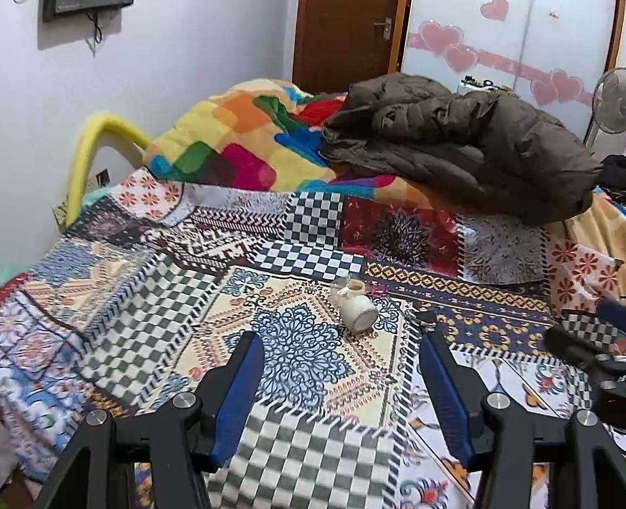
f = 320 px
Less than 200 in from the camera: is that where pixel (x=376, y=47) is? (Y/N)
Y
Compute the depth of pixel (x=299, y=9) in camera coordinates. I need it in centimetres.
212.7 cm
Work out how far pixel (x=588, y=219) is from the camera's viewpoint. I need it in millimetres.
457 mm
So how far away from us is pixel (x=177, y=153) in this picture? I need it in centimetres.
65.0 cm
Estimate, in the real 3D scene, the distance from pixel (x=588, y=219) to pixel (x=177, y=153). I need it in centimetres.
89.3 cm
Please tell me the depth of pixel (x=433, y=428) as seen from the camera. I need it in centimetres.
24.7 cm
